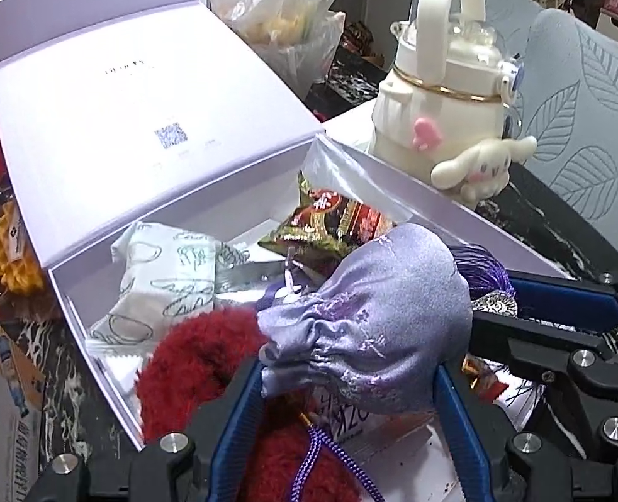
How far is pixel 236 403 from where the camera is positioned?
91 millimetres

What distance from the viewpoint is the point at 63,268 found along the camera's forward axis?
0.184 metres

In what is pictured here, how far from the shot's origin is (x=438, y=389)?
0.102 meters

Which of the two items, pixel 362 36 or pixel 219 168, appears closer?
pixel 219 168

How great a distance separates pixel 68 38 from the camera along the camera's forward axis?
25.3 cm

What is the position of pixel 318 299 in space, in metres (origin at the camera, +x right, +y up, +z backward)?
(0.003, -0.014, -0.110)

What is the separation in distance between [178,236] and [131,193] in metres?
0.048

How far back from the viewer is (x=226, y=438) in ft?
0.260

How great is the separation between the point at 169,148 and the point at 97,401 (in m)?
0.162

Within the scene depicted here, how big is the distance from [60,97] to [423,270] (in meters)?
0.275

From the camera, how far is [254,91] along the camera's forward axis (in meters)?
0.284

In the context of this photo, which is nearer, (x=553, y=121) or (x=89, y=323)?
(x=89, y=323)

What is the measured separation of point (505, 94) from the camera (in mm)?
209

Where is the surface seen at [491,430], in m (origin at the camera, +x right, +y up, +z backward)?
(0.042, -0.042, -0.076)

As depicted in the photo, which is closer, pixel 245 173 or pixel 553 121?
pixel 245 173

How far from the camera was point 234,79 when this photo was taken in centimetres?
28.4

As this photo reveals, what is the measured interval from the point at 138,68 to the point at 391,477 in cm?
32.3

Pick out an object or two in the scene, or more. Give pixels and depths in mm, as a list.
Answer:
- lilac drawstring pouch [380,314]: 102 mm
